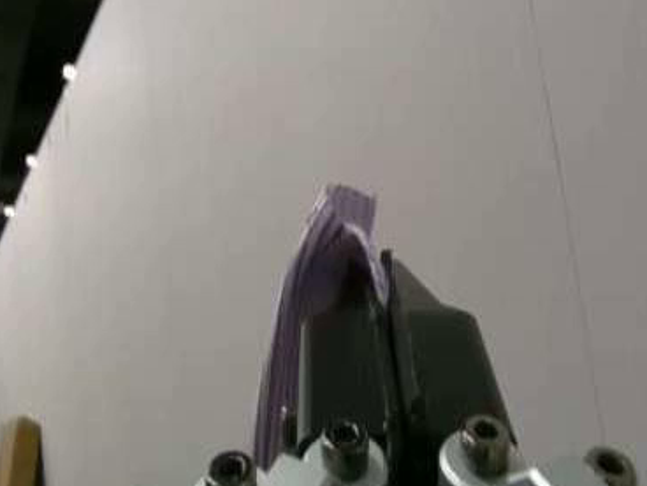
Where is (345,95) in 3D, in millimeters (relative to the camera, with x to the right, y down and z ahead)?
(33, -169, 895)

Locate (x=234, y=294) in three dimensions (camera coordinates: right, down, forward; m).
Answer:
(-0.186, 0.081, 1.186)

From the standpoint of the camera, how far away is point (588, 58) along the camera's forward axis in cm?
60.1

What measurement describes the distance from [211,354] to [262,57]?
0.509 meters

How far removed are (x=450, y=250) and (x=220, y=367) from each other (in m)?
0.672

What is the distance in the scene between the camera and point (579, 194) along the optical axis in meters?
0.604

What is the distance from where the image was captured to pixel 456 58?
0.728m

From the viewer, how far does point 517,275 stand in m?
0.663

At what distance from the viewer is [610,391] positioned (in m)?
0.581

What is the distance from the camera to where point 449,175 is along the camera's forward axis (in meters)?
0.741

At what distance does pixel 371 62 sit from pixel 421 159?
0.145 meters

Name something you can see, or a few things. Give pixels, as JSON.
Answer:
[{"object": "shirt", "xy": [322, 252]}]

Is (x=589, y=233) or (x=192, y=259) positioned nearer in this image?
(x=589, y=233)

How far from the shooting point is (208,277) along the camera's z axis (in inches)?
50.28

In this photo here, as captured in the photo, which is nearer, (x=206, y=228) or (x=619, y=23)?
(x=619, y=23)

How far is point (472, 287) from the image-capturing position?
28.14 inches

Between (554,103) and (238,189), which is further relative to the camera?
(238,189)

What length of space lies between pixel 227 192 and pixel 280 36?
0.933 feet
